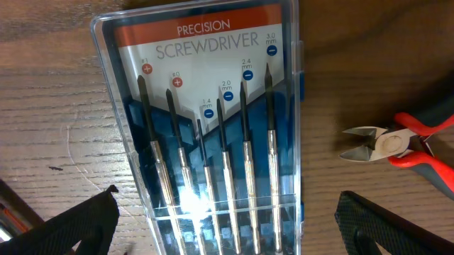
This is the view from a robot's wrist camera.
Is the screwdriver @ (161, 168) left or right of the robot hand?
Left
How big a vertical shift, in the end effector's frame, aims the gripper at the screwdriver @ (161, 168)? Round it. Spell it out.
Up: one centimetre
